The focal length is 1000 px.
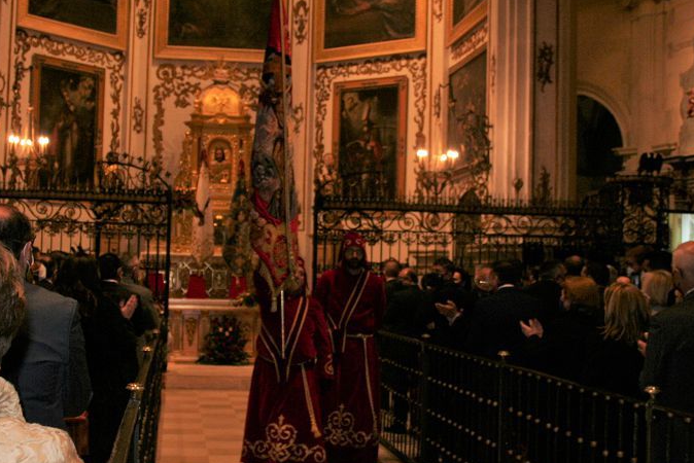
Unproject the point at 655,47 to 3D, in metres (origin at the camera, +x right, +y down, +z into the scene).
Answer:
(6.59, -3.93, 21.75)

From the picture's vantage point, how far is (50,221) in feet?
41.0

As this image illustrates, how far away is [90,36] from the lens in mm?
21153

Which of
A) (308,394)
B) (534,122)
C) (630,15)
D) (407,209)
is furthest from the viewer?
(630,15)

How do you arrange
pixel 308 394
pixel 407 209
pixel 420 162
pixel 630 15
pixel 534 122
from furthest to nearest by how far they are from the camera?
1. pixel 630 15
2. pixel 420 162
3. pixel 534 122
4. pixel 407 209
5. pixel 308 394

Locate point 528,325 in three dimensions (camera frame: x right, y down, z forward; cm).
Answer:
(117, 61, 653)

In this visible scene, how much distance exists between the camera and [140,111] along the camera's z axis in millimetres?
21658

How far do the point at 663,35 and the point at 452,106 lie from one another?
5.34 metres

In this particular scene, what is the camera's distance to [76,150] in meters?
20.9

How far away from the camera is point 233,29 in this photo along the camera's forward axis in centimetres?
2241

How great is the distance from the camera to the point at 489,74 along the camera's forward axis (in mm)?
17064

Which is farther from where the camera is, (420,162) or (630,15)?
(630,15)

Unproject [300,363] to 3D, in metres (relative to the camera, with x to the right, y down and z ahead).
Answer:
(-0.35, 0.99, 7.51)

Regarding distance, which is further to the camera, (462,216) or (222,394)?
(462,216)

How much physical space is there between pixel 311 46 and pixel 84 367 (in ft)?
61.9

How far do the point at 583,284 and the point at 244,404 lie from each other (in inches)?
253

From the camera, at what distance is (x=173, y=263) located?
16.9m

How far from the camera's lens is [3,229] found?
11.0 ft

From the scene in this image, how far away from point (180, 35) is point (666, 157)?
10.7 metres

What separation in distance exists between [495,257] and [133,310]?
27.9 feet

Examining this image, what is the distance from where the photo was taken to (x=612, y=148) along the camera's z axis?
25312 mm

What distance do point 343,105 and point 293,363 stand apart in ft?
48.8
